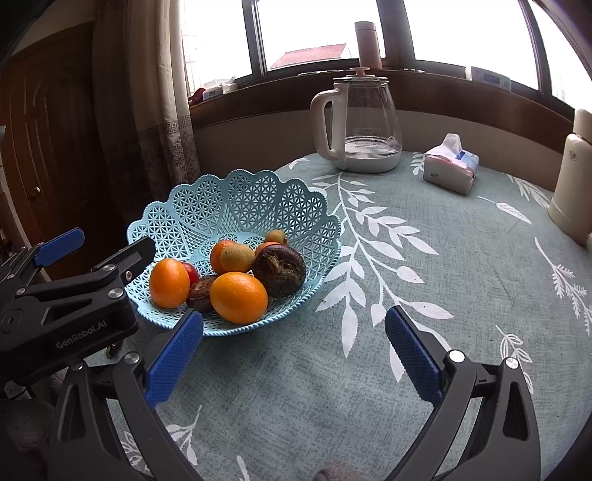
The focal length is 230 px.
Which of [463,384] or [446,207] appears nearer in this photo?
[463,384]

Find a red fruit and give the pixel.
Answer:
(191,272)

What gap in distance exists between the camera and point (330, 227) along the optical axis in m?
0.213

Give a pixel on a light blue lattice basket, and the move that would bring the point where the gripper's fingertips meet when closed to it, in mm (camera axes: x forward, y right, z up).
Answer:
(207, 207), offset (146, -111, 83)

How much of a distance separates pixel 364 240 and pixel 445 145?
0.322 metres

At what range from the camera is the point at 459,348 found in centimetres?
12.9

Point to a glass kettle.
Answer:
(363, 122)

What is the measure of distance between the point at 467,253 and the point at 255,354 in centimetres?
24.2

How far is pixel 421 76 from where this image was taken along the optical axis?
1.303 feet

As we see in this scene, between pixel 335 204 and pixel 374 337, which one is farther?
pixel 335 204

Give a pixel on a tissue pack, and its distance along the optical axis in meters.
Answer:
[451,165], 0.299 meters

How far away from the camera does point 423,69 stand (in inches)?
18.28

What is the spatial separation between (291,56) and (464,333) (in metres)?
0.963

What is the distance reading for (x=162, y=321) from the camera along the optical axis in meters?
0.135

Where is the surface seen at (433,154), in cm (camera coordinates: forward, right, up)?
(32.4, 24.6, 15.7)

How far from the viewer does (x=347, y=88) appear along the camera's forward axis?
326mm

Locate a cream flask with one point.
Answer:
(572, 178)

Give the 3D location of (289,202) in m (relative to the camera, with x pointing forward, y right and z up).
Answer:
(0.267, -0.006, 0.049)

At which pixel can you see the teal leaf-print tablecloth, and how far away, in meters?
(407, 296), 0.180 meters

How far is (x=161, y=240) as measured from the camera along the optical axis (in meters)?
0.231

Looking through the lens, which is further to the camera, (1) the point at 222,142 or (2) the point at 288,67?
(1) the point at 222,142

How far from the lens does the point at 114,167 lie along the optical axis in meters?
1.001
